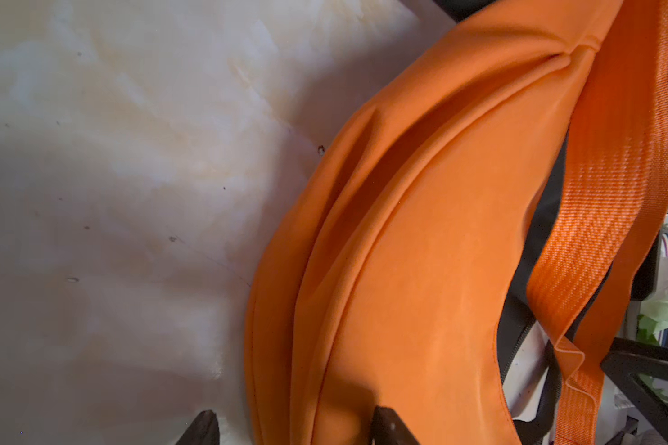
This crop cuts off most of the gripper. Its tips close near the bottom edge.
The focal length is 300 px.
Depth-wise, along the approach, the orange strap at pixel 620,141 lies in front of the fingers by 65 millimetres.
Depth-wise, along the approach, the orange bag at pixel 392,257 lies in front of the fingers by 22 millimetres.
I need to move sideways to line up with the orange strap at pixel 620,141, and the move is 131 millimetres right.
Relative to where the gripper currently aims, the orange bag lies 31 millimetres right and 46 millimetres up.
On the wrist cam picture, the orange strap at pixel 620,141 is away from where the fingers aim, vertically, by 73 millimetres up.
